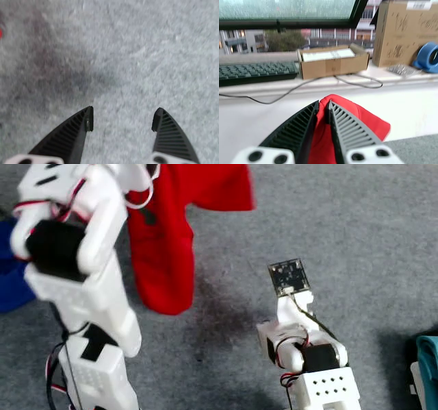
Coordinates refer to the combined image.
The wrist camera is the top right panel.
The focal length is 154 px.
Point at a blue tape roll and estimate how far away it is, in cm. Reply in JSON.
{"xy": [428, 56], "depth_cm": 45.5}
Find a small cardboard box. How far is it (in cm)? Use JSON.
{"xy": [334, 63], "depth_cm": 40.7}
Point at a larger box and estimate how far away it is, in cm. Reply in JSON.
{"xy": [405, 31], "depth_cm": 46.5}
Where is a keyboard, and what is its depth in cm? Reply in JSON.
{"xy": [257, 70], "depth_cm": 40.1}
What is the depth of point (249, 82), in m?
0.373
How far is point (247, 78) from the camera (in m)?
0.366
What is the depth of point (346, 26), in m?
0.877
